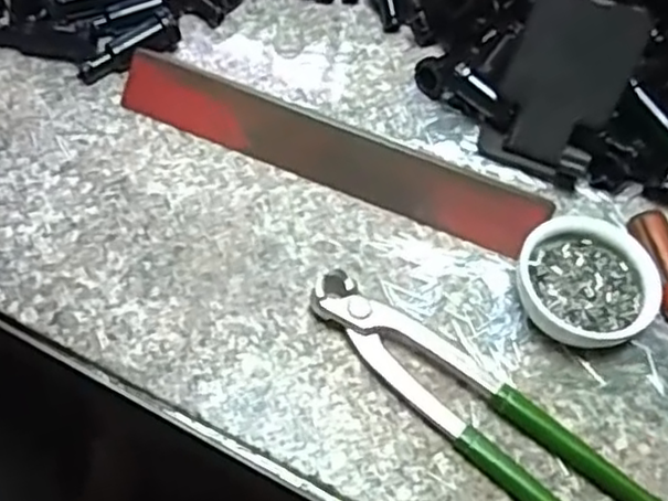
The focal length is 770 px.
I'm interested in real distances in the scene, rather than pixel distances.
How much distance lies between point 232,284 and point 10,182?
144mm

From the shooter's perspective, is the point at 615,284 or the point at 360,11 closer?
the point at 615,284

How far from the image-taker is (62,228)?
42.3 cm

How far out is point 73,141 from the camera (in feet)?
1.497

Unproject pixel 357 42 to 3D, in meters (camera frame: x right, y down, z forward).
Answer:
(0.016, -0.142, 0.530)

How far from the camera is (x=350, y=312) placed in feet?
1.307

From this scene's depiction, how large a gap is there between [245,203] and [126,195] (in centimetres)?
6.8

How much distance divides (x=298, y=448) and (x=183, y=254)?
12.4 centimetres

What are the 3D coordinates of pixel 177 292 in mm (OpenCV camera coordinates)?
(-84, 23, 410)

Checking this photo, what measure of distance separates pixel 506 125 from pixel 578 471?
0.691ft

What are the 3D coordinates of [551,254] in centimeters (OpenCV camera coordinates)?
(12.1, 0.2, 43.7)

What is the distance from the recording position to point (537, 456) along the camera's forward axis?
0.386 metres

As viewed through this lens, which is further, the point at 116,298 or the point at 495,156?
the point at 495,156

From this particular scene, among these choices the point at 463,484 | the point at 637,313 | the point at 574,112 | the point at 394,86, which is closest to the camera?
the point at 463,484

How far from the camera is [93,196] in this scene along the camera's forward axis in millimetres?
436

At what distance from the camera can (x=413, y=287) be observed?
0.429m

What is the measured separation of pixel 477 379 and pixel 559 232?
0.329 ft

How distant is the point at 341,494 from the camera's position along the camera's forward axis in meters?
0.365

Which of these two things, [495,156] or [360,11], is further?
[360,11]

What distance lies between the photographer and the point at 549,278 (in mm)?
427

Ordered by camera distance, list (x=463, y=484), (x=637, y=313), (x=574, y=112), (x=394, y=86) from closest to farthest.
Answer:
(x=463, y=484)
(x=637, y=313)
(x=574, y=112)
(x=394, y=86)

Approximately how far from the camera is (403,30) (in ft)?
1.769
